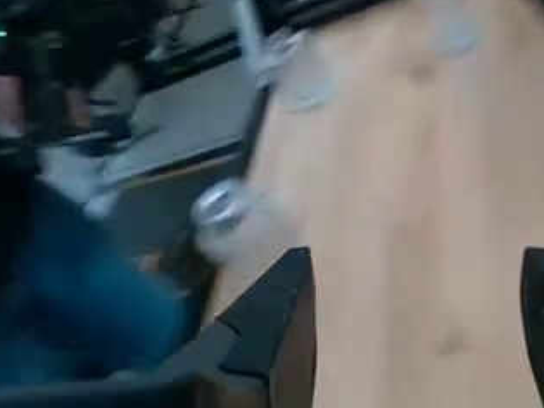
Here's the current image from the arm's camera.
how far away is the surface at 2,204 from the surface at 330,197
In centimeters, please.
Approximately 48.7cm.
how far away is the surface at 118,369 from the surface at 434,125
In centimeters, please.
Approximately 65.8cm.
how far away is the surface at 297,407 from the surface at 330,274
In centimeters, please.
Approximately 41.9cm.
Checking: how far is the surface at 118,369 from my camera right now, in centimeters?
Approximately 94.4cm.
